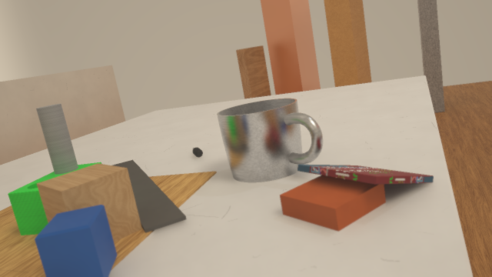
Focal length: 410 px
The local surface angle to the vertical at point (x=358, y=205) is 0 deg.
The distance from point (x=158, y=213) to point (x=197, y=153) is 7.2 inches.
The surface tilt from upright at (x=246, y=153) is 4 deg.
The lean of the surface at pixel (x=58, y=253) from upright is 0 deg.
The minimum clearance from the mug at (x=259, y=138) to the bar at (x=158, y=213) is 2.6 inches.
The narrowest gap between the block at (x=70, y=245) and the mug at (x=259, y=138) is 5.6 inches.
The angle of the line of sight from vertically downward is 78 deg.
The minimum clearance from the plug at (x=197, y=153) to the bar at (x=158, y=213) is 2.7 inches.
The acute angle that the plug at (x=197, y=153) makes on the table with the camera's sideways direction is 72 deg.
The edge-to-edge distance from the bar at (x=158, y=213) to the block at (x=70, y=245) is 1.4 inches.
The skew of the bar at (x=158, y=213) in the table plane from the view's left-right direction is 66 deg.
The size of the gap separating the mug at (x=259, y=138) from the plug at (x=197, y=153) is 3.5 inches.
